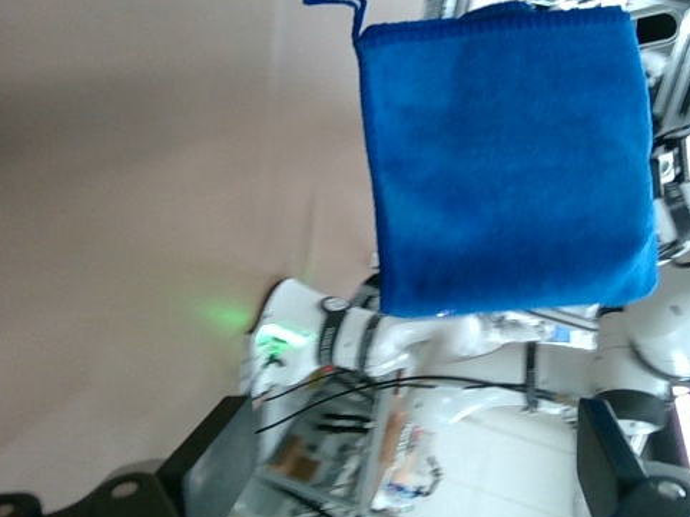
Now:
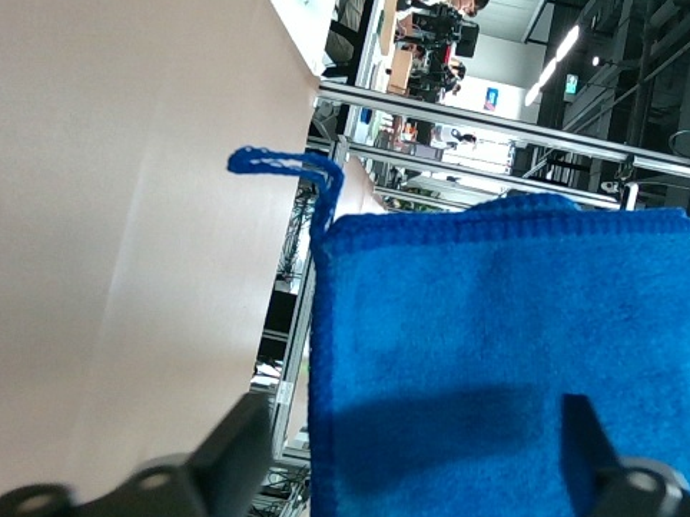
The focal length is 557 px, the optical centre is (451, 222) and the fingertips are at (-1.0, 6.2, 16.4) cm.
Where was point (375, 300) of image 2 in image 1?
[394, 75]
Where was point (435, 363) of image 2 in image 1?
[434, 113]
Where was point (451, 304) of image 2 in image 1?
[441, 77]
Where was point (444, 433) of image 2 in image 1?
[441, 154]
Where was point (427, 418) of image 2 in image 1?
[431, 145]
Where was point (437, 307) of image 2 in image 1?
[432, 79]
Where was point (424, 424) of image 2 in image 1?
[429, 149]
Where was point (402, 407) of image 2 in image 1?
[417, 139]
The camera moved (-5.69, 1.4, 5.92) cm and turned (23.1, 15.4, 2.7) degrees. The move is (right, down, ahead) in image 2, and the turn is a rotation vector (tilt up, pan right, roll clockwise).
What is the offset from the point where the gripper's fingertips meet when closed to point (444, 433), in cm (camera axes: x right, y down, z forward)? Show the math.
Same point in image 1: (441, 154)
Lens distortion: small
Corrected for the turn = (441, 154) rotated by (-23.1, -15.4, -2.7) degrees = (284, 391)
Parallax in x = 284 - 444 = -160 px
Pixels from centre = 284 - 451 = -167 px
Depth = (focal length * move right - pixels from centre * move ahead) / parallax = (557 * (-5.69) - (-167) * 5.92) / (-160) = (-3169.33 - (-988.64)) / (-160) = -2180.69 / (-160) = 13.6 cm
Right of the camera = (x - centre x) * depth / focal length = (444 - 451) * 13.6 / 557 = -0.2 cm
Down from the camera = (y - centre y) * depth / focal length = (433 - 222) * 13.6 / 557 = 5.2 cm
Offset = (right, down, depth) - fingertips = (-0.2, 5.2, 13.6) - (-1.0, 6.2, 16.4) = (0.8, -1.0, -2.8) cm
Between the fingers? maybe
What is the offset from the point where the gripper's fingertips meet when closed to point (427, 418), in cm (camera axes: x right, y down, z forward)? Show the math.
Same point in image 1: (431, 145)
Lens distortion: small
Corrected for the turn = (431, 145) rotated by (-23.1, -15.4, -2.7) degrees = (273, 382)
Parallax in x = 273 - 427 = -154 px
Pixels from centre = 273 - 451 = -178 px
Depth = (focal length * move right - pixels from centre * move ahead) / parallax = (557 * (-5.69) - (-178) * 5.92) / (-154) = (-3169.33 - (-1053.76)) / (-154) = -2115.57 / (-154) = 13.7 cm
Right of the camera = (x - centre x) * depth / focal length = (427 - 451) * 13.7 / 557 = -0.6 cm
Down from the camera = (y - centre y) * depth / focal length = (418 - 222) * 13.7 / 557 = 4.8 cm
Offset = (right, down, depth) - fingertips = (-0.6, 4.8, 13.7) - (-1.0, 6.2, 16.4) = (0.4, -1.4, -2.7) cm
Between the fingers? maybe
